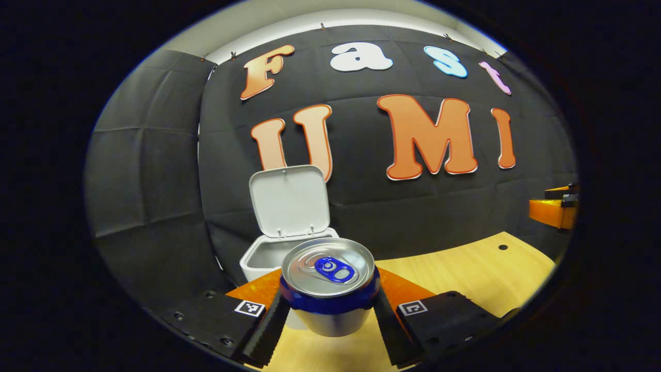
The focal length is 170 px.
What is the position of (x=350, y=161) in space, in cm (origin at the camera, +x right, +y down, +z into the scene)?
(6.8, -9.9, 54.0)

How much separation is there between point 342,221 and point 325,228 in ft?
0.45

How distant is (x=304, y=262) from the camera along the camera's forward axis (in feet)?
0.31

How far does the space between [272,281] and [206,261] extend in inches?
28.80

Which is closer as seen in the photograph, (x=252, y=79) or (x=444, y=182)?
(x=444, y=182)

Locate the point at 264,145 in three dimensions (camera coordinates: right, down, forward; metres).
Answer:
(-0.265, -0.194, 0.603)

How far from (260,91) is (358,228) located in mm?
791

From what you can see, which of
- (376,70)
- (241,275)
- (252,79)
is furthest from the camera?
(241,275)

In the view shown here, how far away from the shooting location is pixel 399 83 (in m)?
0.45

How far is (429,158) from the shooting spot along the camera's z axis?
480mm

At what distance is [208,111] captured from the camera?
58.5 centimetres

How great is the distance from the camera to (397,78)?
44.4 centimetres

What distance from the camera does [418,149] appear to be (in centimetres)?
48.3

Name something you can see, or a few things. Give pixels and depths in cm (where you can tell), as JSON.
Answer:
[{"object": "white bin", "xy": [268, 258], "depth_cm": 41.8}, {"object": "pop can", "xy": [328, 284], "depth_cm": 8.0}, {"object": "wooden desktop", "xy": [481, 279]}]

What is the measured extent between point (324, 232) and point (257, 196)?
0.23m

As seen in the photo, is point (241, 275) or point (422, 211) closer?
point (422, 211)

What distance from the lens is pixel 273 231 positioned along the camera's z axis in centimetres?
45.5

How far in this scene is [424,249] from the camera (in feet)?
2.03
